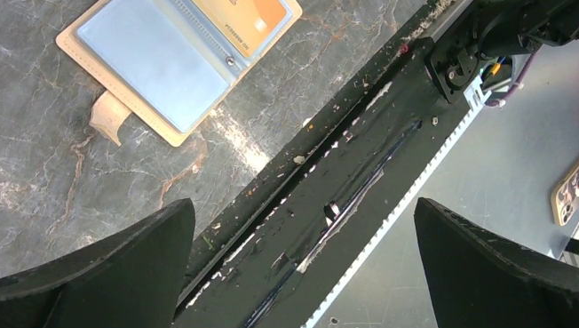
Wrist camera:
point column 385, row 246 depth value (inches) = 16.9
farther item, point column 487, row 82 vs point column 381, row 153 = point column 487, row 82
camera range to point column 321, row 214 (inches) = 14.8
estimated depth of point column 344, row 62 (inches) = 14.3
